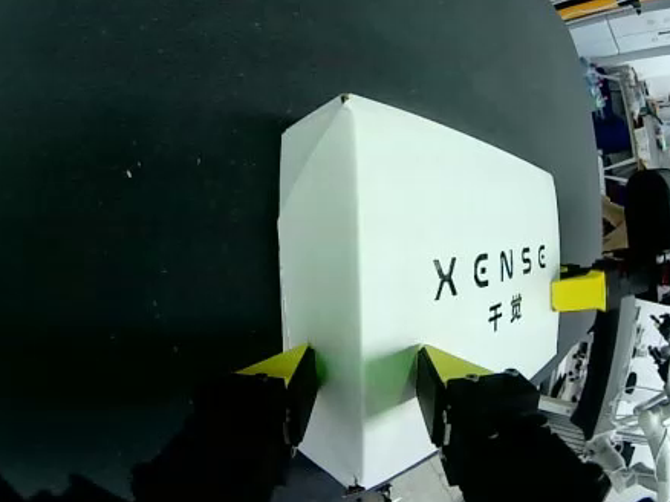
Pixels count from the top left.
I'd like the distance from the camera to point column 288, row 198. Measure in cm. Answer: Roughly 11.9 cm.
distance camera the box near column 396, row 222
Measure in cm. Answer: Roughly 10.2 cm.
Point column 464, row 129 and point column 262, row 187: which is further from the camera? Answer: Point column 464, row 129.
